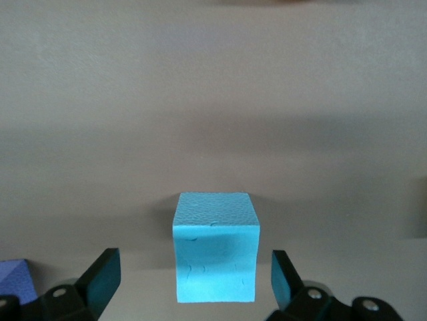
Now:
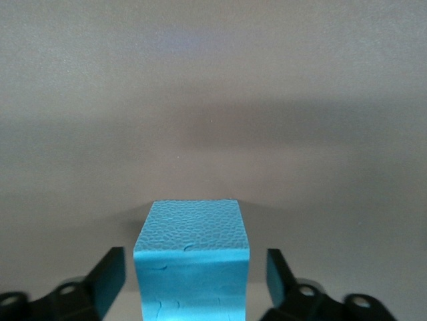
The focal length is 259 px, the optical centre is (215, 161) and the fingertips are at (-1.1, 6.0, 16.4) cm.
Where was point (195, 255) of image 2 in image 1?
[219, 229]
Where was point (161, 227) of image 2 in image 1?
[191, 210]
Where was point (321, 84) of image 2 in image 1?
[316, 102]
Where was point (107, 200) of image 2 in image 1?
[143, 190]
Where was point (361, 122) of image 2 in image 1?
[348, 132]
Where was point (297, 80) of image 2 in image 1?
[297, 98]
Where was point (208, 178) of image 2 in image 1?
[225, 174]
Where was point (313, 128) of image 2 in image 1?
[310, 136]
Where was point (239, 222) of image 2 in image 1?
[251, 208]
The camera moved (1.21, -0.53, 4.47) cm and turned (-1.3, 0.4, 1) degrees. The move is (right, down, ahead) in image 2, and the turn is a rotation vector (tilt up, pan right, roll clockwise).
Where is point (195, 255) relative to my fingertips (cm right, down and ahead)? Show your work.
Match in image 1: (219, 229)
Lens distortion: small
Without the rotation = (219, 229) rotated by (1.3, -0.4, -1) degrees = (218, 223)
Parallax in y = 223 − 255 = -32 px
Pixels from centre = 223 − 161 = 62 px
Depth = (focal length × move down − pixels from centre × move ahead) ÷ parallax = (259 × (-0.53) − 62 × 4.47) ÷ (-32) = (-137.27 − 277.14) ÷ (-32) = -414.41 ÷ (-32) = 13.0 cm
Right of the camera = (x − centre x) × depth ÷ focal length = (195 − 215) × 13.0 ÷ 259 = -1.0 cm
Down from the camera = (y − centre y) × depth ÷ focal length = (255 − 161) × 13.0 ÷ 259 = 4.7 cm
Offset = (right, down, depth) − fingertips = (-1.0, 4.7, 13.0) − (-1.1, 6.0, 16.4) = (0.1, -1.3, -3.4) cm
Between the fingers? maybe
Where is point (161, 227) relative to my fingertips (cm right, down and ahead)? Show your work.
Match in image 1: (191, 210)
Lens distortion: small
Without the rotation = (191, 210) rotated by (1.3, -0.4, -1) degrees = (190, 204)
Parallax in x = 190 − 161 = 29 px
Pixels from centre = 190 − 215 = -25 px
Depth = (focal length × move right − pixels from centre × move ahead) ÷ parallax = (259 × 1.21 − (-25) × 4.47) ÷ 29 = (313.39 − (-111.75)) ÷ 29 = 425.14 ÷ 29 = 14.7 cm
Right of the camera = (x − centre x) × depth ÷ focal length = (161 − 215) × 14.7 ÷ 259 = -3.1 cm
Down from the camera = (y − centre y) × depth ÷ focal length = (227 − 161) × 14.7 ÷ 259 = 3.7 cm
Offset = (right, down, depth) − fingertips = (-3.1, 3.7, 14.7) − (-1.1, 6.0, 16.4) = (-2.0, -2.3, -1.7) cm
Between the fingers? no
